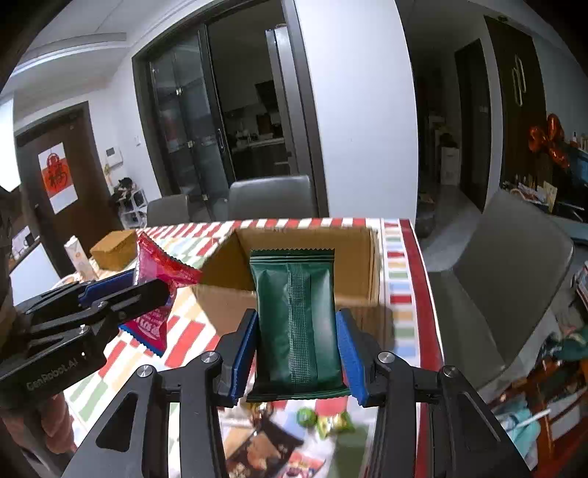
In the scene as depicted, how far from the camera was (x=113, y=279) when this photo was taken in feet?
0.399

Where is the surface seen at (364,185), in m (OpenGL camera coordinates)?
(0.417, 0.421, -1.320)

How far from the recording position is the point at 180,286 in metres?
0.137

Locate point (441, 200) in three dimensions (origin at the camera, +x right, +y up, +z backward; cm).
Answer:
(178.8, 65.3, -236.1)

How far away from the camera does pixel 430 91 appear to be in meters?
2.552

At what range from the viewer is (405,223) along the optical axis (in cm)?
59.6

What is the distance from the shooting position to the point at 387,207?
53.42 inches

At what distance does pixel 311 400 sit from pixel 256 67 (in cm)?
394.7

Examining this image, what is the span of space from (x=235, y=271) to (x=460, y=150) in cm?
350.4

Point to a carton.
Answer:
(76, 257)

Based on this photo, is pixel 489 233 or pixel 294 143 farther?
pixel 294 143

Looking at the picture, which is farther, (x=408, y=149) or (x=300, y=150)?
(x=300, y=150)

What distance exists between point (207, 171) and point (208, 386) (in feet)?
6.383

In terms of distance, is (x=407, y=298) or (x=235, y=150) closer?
(x=407, y=298)

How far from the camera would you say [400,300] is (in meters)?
0.374

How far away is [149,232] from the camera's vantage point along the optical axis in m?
0.903

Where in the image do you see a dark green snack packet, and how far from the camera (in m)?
[297, 324], 0.113 m

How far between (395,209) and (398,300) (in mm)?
1131

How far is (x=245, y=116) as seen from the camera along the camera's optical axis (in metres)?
3.299
